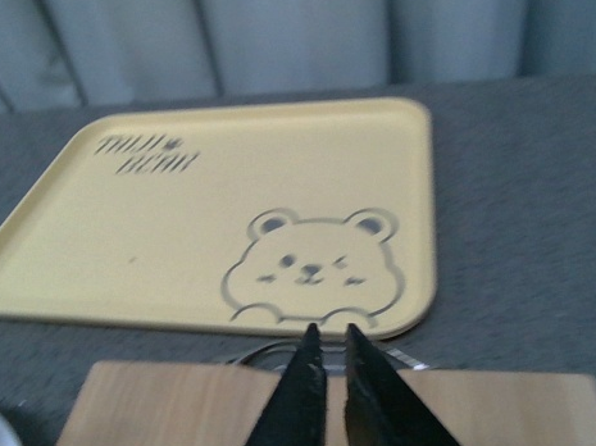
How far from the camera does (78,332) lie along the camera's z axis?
0.30 m

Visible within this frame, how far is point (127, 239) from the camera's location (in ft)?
1.18

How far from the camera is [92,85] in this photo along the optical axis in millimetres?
508

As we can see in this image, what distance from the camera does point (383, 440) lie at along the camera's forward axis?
2.82 inches

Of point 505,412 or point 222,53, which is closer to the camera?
point 505,412

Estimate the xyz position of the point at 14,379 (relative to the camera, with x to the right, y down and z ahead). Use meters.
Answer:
(-0.161, 0.090, 0.283)

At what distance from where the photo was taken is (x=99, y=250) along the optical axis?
35.4 cm

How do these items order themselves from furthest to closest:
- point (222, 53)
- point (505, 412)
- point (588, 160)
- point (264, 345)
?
point (222, 53) → point (588, 160) → point (264, 345) → point (505, 412)

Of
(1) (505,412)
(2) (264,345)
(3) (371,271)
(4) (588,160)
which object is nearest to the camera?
(1) (505,412)

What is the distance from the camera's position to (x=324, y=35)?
0.43m

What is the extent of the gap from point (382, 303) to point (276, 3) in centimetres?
27.7

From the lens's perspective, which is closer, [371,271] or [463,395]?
[463,395]

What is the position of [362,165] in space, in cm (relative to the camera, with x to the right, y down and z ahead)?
(4.6, -4.1, 37.2)

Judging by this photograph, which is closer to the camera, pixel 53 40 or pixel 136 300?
pixel 136 300

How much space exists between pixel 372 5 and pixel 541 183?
20.1 centimetres

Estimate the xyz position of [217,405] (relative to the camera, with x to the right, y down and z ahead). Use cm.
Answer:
(-3.7, 8.4, 23.4)

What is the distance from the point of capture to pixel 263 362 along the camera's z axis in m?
0.26

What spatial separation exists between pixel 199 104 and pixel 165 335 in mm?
270

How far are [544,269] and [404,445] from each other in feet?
0.81

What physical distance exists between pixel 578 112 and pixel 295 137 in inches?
8.40

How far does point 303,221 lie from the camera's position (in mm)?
338

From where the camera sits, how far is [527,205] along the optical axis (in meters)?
0.32

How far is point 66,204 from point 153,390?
0.722 ft
